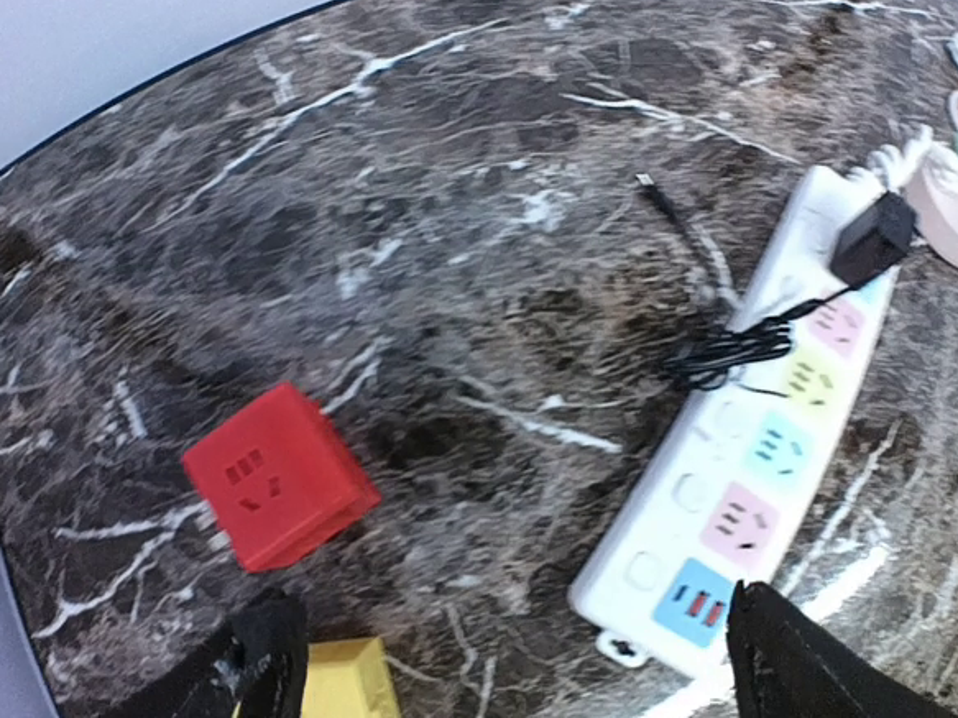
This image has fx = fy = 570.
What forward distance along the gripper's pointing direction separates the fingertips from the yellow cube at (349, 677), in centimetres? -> 4.9 cm
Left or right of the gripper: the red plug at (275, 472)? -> left
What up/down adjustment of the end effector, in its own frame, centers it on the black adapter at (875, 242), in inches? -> up: 1.0 in
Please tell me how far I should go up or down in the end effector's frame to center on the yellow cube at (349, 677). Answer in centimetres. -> down: 11.2 cm
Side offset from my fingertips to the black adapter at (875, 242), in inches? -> right: 7.2 in
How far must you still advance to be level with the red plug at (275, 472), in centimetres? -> 10.3 cm
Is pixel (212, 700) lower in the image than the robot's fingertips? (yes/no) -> yes
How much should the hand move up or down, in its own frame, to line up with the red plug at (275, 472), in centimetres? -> down: 5.1 cm
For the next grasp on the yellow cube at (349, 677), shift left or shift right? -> left
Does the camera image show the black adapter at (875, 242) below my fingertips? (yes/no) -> no
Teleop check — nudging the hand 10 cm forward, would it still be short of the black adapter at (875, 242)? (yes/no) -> yes
